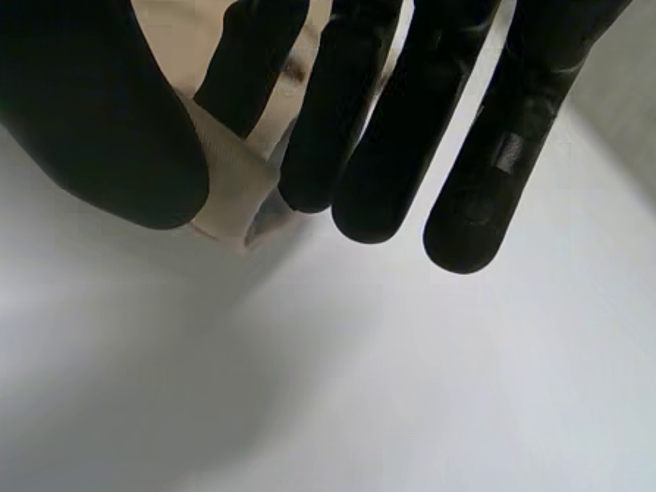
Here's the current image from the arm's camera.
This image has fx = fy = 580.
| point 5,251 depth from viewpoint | 34.3 centimetres |
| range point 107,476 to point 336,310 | 18.6 centimetres |
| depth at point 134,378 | 33.9 centimetres |
